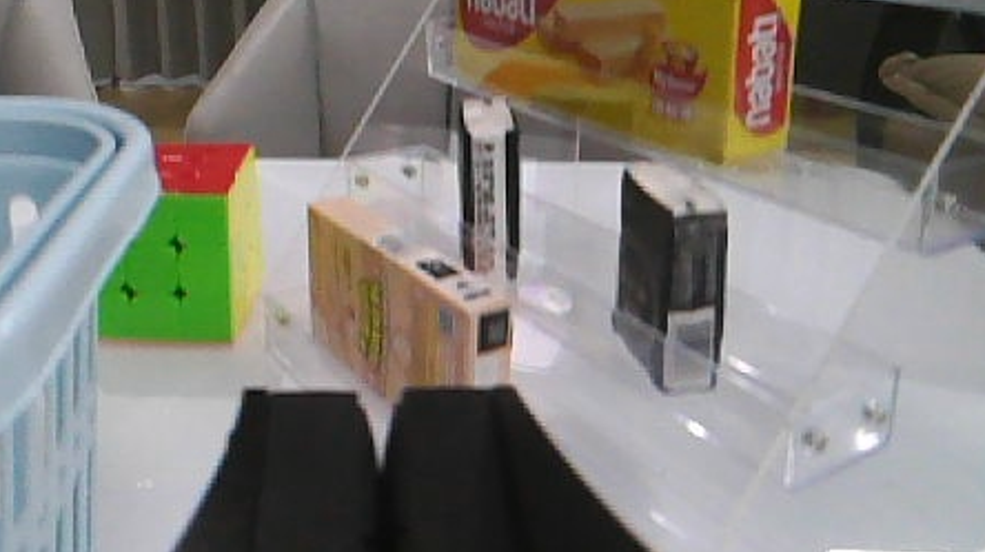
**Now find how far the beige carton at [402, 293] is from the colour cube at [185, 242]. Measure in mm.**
148

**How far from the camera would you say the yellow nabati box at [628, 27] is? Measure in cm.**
47.9

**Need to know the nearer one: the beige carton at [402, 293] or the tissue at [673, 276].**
tissue

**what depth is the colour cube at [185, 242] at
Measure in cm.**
60.0

